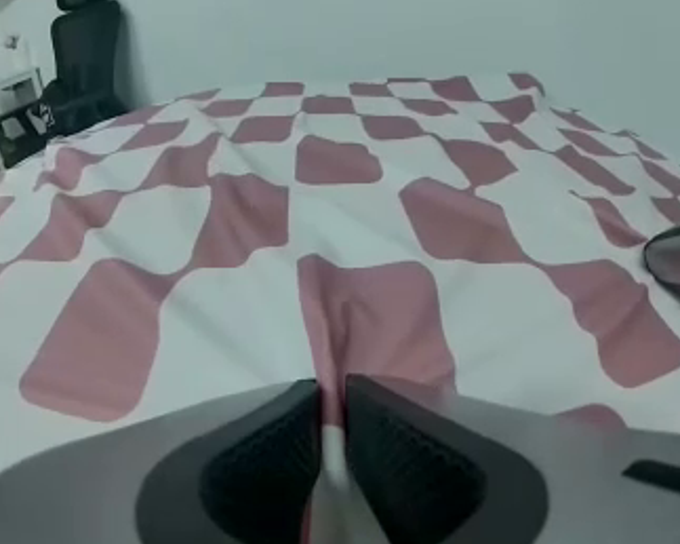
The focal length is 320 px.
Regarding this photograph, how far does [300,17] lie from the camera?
790 millimetres

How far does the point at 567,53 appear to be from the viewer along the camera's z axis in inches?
23.24

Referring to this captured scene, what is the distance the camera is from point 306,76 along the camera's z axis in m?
0.913

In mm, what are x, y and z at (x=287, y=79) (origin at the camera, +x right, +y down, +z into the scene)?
(-174, -649, 942)

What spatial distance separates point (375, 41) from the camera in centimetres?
76.5

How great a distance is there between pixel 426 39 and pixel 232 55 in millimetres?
696

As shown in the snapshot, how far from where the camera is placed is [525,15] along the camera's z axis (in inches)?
22.64

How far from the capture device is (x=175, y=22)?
36.67 inches

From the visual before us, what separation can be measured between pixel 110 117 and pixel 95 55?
34.4cm

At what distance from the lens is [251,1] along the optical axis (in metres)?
0.796

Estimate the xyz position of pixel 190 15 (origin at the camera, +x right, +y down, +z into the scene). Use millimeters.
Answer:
(-564, -963, 898)

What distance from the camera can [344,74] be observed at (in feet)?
2.831

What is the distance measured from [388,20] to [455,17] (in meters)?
0.186

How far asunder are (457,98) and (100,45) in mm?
1608

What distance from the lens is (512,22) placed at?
598 mm

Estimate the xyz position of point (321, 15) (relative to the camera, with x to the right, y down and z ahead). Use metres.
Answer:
(-0.048, -0.759, 0.766)
